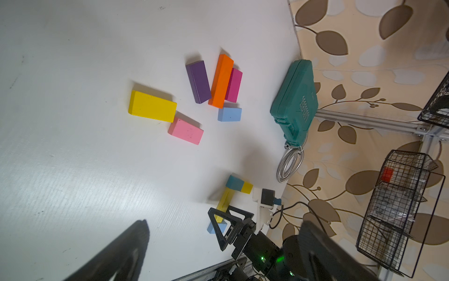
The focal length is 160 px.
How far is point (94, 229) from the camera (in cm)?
22.0
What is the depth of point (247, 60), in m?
0.347
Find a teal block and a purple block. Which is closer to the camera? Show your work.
Teal block: at (234, 183), depth ≈ 41.4 cm
Purple block: at (197, 73), depth ≈ 25.5 cm
Depths: 25.5 < 41.4
Closer: purple block
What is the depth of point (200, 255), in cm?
41.4
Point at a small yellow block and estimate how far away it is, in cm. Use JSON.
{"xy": [148, 106], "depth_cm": 21.4}
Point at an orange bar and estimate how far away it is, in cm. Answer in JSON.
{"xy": [225, 64], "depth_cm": 29.0}
